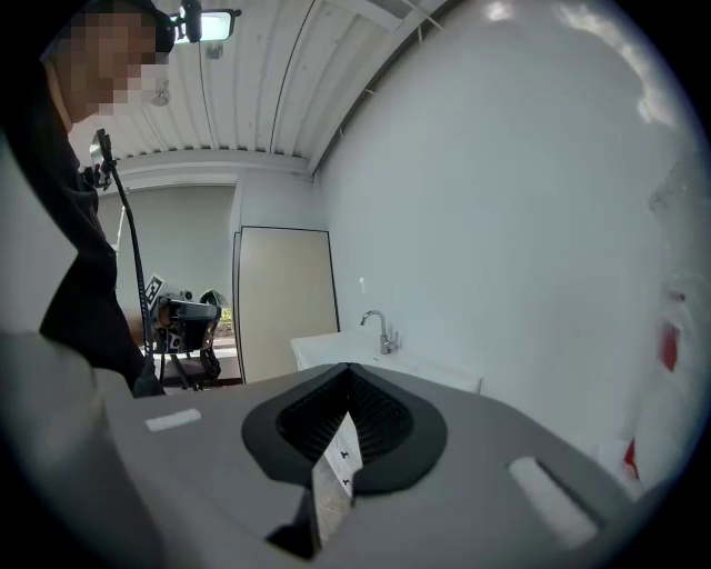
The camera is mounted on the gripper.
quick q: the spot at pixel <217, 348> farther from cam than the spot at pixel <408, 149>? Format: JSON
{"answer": true}
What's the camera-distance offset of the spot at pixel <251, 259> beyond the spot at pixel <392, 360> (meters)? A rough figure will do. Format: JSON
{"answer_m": 0.6}
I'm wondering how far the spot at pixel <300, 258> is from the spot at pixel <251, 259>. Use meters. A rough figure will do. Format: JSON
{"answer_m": 0.5}
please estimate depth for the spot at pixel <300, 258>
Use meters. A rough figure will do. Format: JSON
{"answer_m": 1.6}
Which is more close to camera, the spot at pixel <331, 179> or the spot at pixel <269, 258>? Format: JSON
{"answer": "spot at pixel <269, 258>"}
